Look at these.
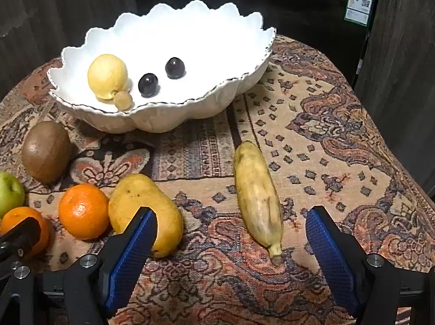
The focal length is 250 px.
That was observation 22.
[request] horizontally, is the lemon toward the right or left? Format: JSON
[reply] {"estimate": "left"}
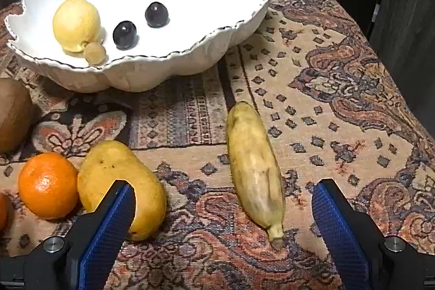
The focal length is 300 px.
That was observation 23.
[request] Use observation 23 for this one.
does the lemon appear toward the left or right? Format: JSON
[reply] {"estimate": "left"}
